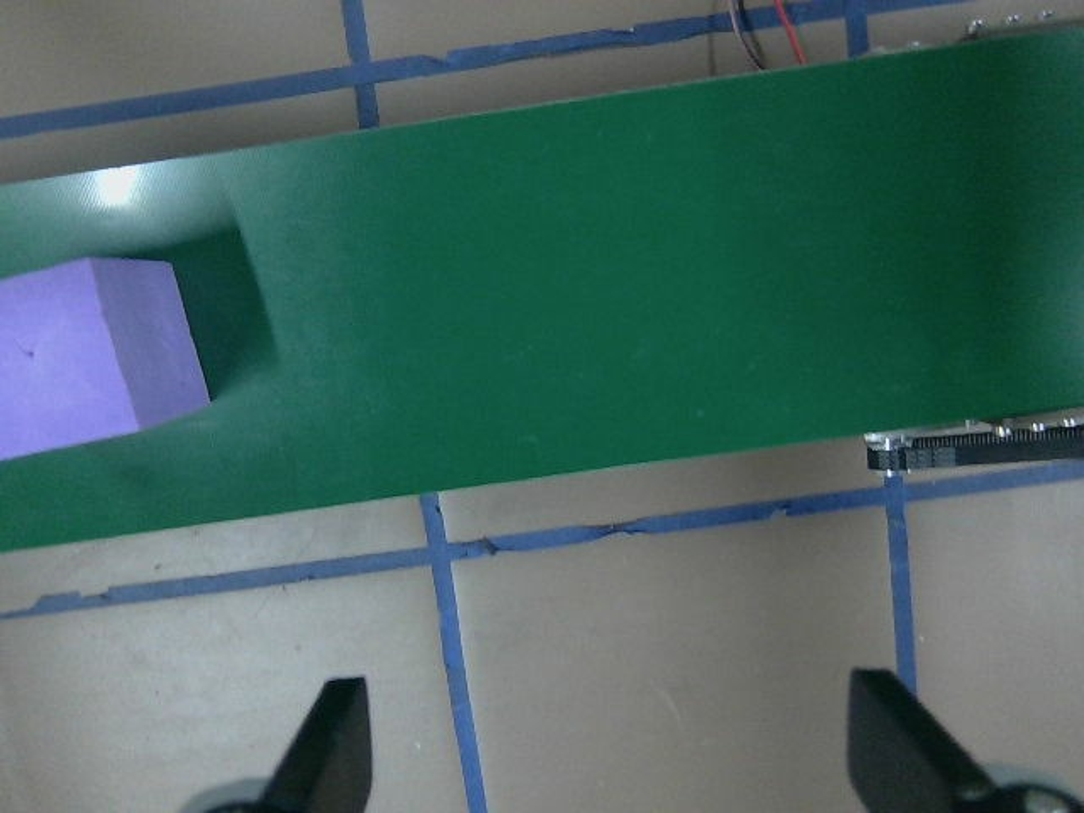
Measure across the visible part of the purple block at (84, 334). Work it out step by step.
Physical span ≈ 6.2 cm
Edges: (69, 263), (106, 437)
Apparent span = √((106 − 69)² + (437 − 263)²) = 178 px
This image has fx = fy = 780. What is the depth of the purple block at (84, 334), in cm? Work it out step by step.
Distance from the camera = focal length × physical span / apparent span = 780 × 6.2 / 178 = 27.2 cm
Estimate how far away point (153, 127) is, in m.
0.380
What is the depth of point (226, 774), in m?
0.435
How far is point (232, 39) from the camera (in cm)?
37.4
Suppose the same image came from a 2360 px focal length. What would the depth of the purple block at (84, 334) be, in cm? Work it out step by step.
Distance from the camera = focal length × physical span / apparent span = 2360 × 6.2 / 178 = 82.2 cm
